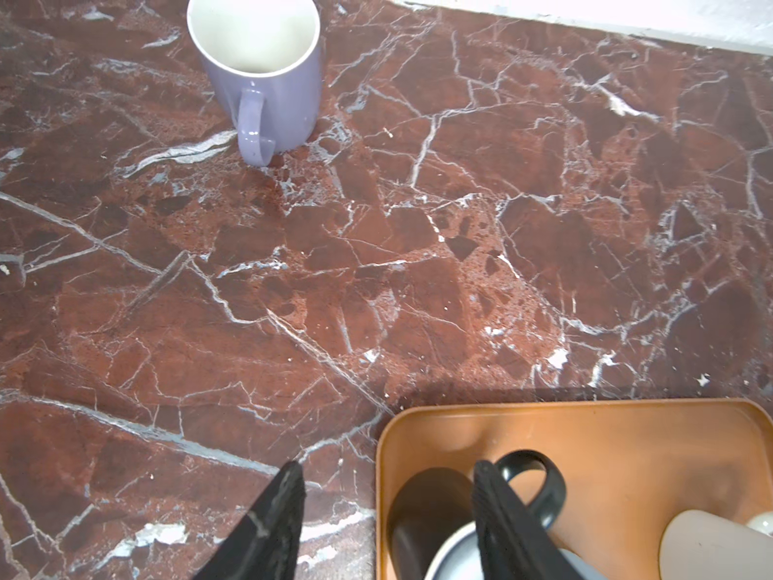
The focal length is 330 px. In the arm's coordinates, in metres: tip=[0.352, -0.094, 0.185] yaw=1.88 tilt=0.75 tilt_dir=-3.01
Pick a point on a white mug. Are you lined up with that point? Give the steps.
White mug: at (714, 553)
Where the gripper would land if lowered vertically: (348, 424)
Gap right in the picture: about 0.272 m
Gap up in the picture: about -0.089 m
Picture right, in the arm's axes = (cos(yaw), sin(yaw)) = (cos(1.88), sin(1.88)) = (-0.304, 0.953)
Picture up, in the arm's axes = (-sin(yaw), cos(yaw)) = (-0.953, -0.304)
Move = gap right * picture right + gap up * picture up = 0.272 * (-0.304, 0.953) + (-0.089) * (-0.953, -0.304) = (0.002, 0.286) m
New position = tip + move = (0.352, -0.094) + (0.002, 0.286) = (0.354, 0.192) m
Distance to move = sqrt(0.002^2 + 0.286^2) = 0.286 m
Lined up (within 0.02 m)? 0.286 >= 0.02, so no
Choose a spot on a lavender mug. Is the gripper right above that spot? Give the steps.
Lavender mug: at (254, 37)
Where the gripper would land if lowered vertically: (348, 424)
Gap right in the picture: about -0.087 m
Gap up in the picture: about 0.284 m
Picture right, in the arm's axes = (cos(yaw), sin(yaw)) = (cos(1.88), sin(1.88)) = (-0.304, 0.953)
Picture up, in the arm's axes = (-sin(yaw), cos(yaw)) = (-0.953, -0.304)
Move = gap right * picture right + gap up * picture up = -0.087 * (-0.304, 0.953) + 0.284 * (-0.953, -0.304) = (-0.244, -0.169) m
New position = tip + move = (0.352, -0.094) + (-0.244, -0.169) = (0.108, -0.263) m
Distance to move = sqrt((-0.244)^2 + (-0.169)^2) = 0.297 m
Lined up (within 0.02 m)? 0.297 >= 0.02, so no
